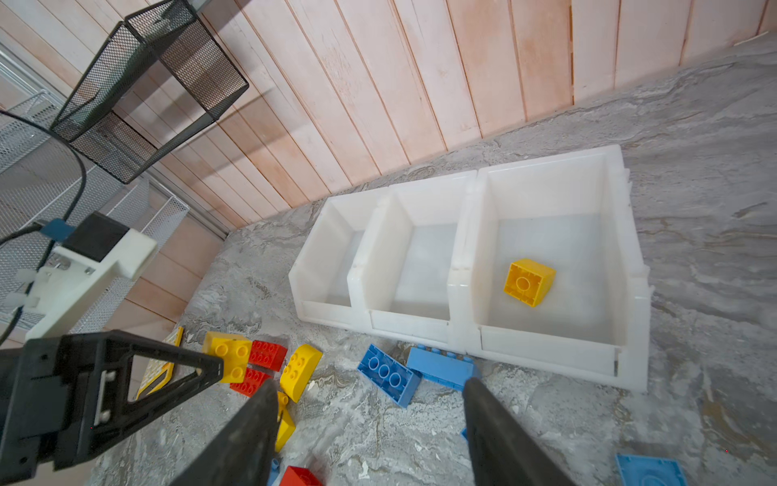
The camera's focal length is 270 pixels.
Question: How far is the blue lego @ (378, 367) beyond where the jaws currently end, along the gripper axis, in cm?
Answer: 14.5

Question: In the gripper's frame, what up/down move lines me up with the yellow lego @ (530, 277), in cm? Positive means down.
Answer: 6.3

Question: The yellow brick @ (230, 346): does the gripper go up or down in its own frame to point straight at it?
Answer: down

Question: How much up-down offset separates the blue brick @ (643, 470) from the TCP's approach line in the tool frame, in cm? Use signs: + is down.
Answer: 11.6

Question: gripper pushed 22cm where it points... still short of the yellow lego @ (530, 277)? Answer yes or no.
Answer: no

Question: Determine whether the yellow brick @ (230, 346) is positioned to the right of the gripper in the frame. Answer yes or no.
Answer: no

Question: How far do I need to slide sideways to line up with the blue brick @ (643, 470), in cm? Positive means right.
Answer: 17.9

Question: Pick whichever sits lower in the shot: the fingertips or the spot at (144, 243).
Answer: the fingertips

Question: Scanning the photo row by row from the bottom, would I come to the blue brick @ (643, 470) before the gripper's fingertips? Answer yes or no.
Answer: yes

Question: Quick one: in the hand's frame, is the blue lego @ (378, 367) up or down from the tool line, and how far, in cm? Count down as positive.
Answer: 16.5

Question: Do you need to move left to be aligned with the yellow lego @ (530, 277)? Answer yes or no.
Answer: no

